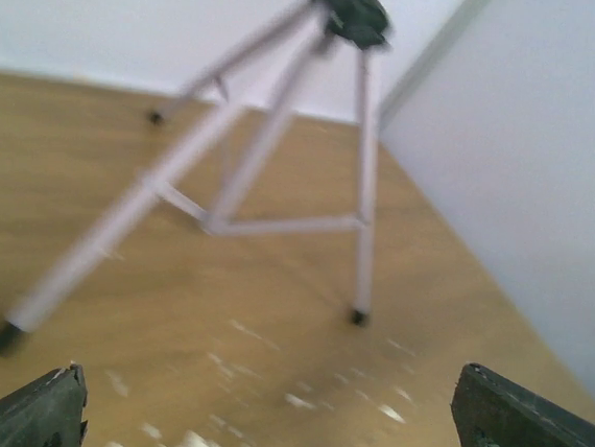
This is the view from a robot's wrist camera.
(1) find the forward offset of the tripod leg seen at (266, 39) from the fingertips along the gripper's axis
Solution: 29.5 cm
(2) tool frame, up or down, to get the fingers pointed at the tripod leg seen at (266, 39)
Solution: up
